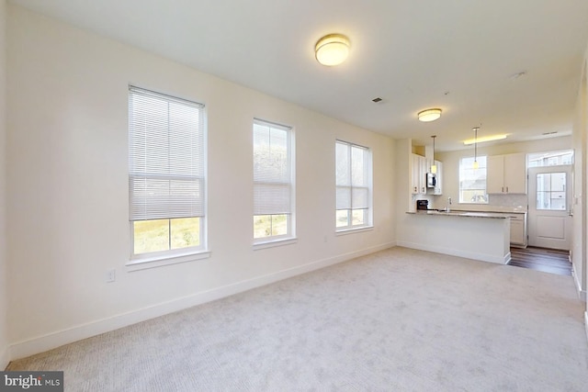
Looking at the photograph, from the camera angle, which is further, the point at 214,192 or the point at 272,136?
the point at 272,136

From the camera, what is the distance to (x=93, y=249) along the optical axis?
2318 millimetres

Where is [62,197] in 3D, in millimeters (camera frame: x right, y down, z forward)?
(-2056, 16, 2174)

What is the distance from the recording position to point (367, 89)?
350cm

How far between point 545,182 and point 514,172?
0.67m

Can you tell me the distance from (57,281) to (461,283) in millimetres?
4876

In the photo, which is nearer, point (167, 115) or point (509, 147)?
point (167, 115)

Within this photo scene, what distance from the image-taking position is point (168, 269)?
109 inches

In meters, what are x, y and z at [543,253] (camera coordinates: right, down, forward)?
(5.68, 1.32, 5.59)

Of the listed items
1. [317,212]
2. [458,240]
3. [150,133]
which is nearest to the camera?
[150,133]

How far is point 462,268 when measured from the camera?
445cm

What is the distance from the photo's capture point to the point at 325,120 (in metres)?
4.62

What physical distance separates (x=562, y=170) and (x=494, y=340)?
21.1 ft

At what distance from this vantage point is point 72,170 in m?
2.22

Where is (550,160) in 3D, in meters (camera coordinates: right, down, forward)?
(6.58, -0.92, 6.28)

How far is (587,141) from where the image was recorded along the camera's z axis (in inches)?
88.1

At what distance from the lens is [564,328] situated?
2416mm

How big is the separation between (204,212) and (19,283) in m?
1.63

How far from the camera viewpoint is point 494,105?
158 inches

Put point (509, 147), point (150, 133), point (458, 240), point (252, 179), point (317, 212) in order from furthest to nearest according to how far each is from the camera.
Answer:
point (509, 147) > point (458, 240) > point (317, 212) > point (252, 179) > point (150, 133)

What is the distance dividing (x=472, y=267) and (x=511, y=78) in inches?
125

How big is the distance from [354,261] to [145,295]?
3.67 meters

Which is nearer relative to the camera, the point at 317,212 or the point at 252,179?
the point at 252,179
